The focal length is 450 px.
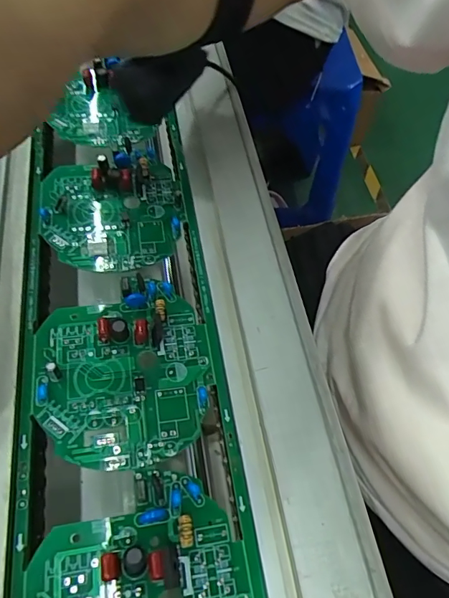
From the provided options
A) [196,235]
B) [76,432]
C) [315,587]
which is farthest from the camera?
[196,235]

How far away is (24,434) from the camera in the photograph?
197mm

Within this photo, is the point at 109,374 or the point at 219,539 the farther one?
the point at 109,374

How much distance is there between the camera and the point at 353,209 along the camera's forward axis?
4.614 feet

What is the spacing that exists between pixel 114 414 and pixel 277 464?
77mm

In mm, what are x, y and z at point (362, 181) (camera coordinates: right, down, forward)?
(435, -372, 1415)

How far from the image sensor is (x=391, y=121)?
4.277ft

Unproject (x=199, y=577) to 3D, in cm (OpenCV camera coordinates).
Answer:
(-1.0, 11.0, 17.8)

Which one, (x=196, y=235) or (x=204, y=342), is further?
(x=196, y=235)

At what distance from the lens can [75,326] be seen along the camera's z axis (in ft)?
0.744

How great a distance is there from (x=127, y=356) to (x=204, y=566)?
98 mm

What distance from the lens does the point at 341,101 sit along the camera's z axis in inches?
33.53

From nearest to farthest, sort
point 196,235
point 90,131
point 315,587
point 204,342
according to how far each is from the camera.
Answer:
1. point 315,587
2. point 204,342
3. point 196,235
4. point 90,131

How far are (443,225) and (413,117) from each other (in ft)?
4.002

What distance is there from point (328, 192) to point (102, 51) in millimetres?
864

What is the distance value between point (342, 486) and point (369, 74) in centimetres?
131.8

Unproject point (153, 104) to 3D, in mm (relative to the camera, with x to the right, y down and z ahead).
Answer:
(-41, -113, 261)

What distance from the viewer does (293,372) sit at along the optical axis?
21.6cm

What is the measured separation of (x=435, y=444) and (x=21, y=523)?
20.0cm

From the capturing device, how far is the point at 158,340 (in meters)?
0.230

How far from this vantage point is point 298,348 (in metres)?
0.222

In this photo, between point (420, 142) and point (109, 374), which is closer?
point (109, 374)

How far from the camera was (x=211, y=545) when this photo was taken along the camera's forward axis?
7.26 inches
